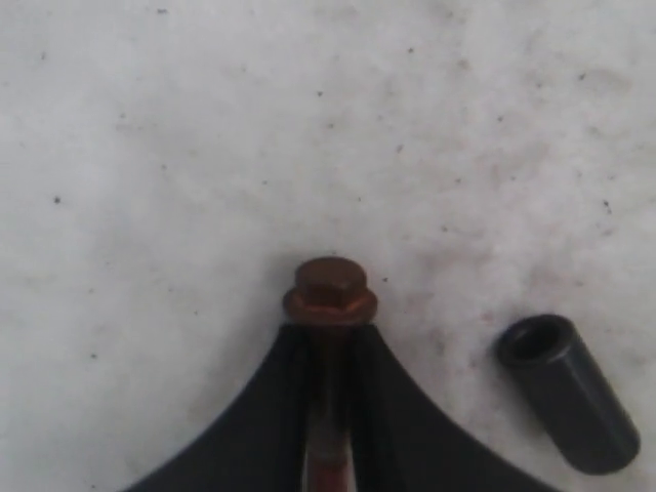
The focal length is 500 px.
Edge to edge, the loose black sleeve spans 0.016 m.
The distance of the rusty brown bolt located at (x=330, y=292) from the loose black sleeve located at (x=569, y=390) is about 0.053 m.
